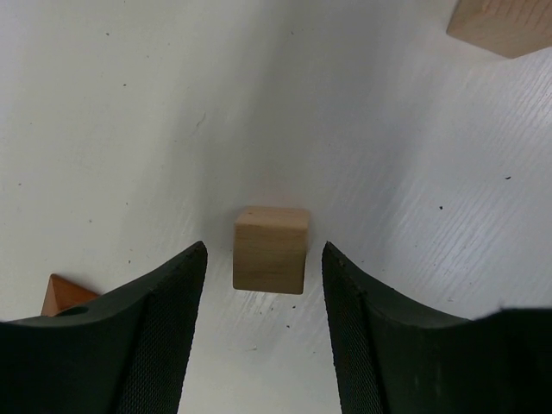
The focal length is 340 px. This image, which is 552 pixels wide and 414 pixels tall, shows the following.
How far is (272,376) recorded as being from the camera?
185mm

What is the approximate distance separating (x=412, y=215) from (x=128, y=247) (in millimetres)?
141

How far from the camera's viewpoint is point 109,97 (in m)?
0.156

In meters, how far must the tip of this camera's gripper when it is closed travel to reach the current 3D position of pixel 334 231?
0.036

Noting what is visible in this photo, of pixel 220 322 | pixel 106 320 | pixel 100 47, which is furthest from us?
pixel 220 322

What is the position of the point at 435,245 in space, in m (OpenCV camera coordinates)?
(0.075, 0.017, 0.158)

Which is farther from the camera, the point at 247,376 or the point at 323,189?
the point at 247,376

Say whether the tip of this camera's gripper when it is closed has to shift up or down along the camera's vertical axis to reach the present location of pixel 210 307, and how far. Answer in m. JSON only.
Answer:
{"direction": "down", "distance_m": 0.035}

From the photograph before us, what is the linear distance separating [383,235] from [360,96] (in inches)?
2.54

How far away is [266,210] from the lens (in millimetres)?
157

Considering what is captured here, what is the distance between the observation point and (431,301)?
16.5cm

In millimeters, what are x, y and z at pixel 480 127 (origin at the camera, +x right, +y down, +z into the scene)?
(88, -35, 144)

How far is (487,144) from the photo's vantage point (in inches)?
5.71

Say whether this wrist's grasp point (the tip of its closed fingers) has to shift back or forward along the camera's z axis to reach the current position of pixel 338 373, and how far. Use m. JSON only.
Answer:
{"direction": "back", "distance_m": 0.040}

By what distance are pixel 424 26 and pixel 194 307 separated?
14.5cm

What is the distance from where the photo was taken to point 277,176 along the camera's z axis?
157mm

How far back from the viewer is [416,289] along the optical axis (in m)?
0.164

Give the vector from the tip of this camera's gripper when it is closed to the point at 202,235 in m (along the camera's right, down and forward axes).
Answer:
(-0.031, -0.004, 0.019)

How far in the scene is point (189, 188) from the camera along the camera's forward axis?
0.163 meters

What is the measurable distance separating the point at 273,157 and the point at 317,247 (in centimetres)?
4.8

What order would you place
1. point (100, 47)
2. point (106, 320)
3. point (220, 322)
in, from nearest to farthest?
point (106, 320) → point (100, 47) → point (220, 322)

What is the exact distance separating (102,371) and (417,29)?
0.514 feet

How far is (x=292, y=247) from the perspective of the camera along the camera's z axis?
13.5cm

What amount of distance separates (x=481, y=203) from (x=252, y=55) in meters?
0.121

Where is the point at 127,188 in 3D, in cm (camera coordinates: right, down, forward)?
(-7.3, -1.1, 16.6)

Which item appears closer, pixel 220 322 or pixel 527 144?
pixel 527 144

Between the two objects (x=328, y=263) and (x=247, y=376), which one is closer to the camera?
(x=328, y=263)
